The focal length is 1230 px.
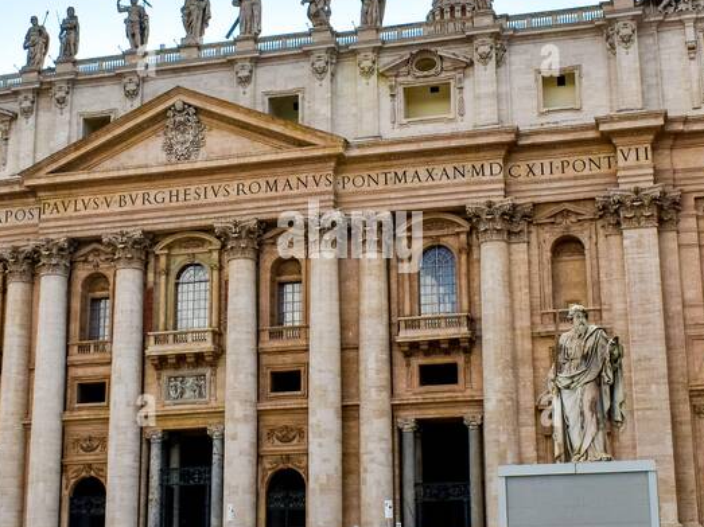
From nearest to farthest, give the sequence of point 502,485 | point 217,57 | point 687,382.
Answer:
1. point 502,485
2. point 687,382
3. point 217,57

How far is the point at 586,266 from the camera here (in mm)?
43904

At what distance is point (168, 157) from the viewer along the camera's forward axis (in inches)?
1880

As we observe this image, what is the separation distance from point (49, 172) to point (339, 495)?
57.6 feet

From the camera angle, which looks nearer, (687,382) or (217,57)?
(687,382)

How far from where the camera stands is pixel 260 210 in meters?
46.2

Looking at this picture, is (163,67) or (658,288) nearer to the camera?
(658,288)

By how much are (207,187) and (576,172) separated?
13.9 meters

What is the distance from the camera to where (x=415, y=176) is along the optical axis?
150ft

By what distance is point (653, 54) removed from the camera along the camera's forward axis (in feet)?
149

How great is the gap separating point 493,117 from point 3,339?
20940 millimetres

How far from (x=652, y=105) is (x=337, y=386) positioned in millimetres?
15294

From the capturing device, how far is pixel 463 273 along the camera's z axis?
4464cm

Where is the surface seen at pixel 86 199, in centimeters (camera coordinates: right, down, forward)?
(-1044, -251, 4842)

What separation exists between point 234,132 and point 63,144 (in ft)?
25.8

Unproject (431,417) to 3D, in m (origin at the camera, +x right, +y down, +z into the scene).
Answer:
(2.84, 5.51, 43.74)

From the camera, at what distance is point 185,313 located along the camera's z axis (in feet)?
155

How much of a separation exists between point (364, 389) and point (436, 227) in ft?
21.8

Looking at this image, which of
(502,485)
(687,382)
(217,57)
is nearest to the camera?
(502,485)

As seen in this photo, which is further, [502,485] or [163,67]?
[163,67]

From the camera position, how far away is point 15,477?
4610cm

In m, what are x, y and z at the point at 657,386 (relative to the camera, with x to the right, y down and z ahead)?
(10.32, 4.16, 41.35)

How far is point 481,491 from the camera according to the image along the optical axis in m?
42.5
